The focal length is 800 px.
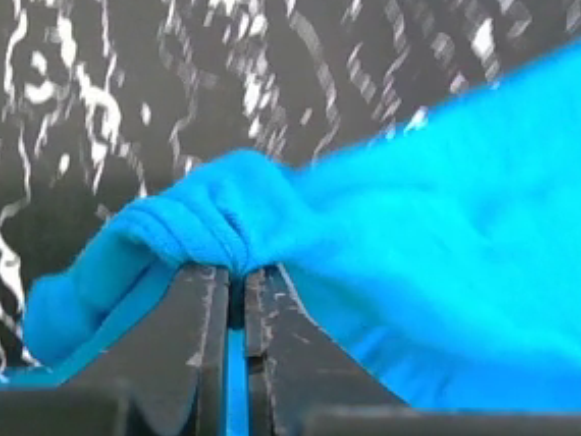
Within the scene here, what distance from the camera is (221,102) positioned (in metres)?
0.485

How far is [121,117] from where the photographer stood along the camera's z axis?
0.458 metres

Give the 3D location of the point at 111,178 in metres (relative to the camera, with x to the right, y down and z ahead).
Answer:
(-0.100, -0.022, 0.440)

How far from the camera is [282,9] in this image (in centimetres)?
53.4

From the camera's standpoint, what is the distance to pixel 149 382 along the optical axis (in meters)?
0.084

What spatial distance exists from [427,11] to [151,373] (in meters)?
0.532

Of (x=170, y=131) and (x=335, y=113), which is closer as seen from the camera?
(x=170, y=131)

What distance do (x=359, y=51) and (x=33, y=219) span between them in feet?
0.818

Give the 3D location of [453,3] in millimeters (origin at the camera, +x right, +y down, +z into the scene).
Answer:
(122, -161, 592)

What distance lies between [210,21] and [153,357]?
1.460ft

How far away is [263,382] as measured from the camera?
0.281 ft

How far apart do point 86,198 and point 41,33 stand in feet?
0.370

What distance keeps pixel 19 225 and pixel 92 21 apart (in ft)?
0.475

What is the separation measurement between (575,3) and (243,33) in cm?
29.2

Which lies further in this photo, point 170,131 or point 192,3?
point 192,3

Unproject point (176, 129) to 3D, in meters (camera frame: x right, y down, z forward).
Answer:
(-0.068, -0.053, 0.467)

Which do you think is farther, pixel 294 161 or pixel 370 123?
pixel 370 123

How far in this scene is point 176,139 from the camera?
465 mm

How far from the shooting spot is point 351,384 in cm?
8.5

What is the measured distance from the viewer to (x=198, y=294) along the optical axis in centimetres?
11.4

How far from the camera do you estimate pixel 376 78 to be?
534 millimetres
